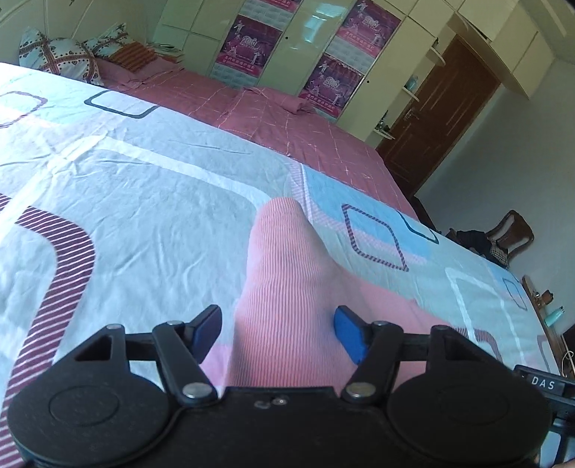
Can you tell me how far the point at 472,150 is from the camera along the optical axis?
2642 mm

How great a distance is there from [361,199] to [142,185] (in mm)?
338

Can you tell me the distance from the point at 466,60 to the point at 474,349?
3424mm

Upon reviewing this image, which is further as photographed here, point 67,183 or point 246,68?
point 246,68

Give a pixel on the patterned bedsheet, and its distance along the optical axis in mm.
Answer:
(138,201), 225 mm

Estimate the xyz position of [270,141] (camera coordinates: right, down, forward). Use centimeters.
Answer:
(-6.6, -36.3, 104.6)

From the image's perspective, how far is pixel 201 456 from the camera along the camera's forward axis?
0.124ft

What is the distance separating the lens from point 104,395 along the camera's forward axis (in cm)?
4.7

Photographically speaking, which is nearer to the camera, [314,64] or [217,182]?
[217,182]

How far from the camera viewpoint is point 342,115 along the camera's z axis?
222.5 cm

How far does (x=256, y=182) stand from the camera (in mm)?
334

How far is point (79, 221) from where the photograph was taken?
0.581 ft

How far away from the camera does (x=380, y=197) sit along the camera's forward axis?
1.130 meters

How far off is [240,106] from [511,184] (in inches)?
100.00

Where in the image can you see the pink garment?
(287, 290)

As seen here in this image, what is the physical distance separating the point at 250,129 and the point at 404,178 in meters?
2.657

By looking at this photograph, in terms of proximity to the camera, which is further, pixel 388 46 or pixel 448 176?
pixel 448 176

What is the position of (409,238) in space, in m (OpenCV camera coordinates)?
(0.213, 0.006, 0.452)

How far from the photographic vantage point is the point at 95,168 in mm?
222
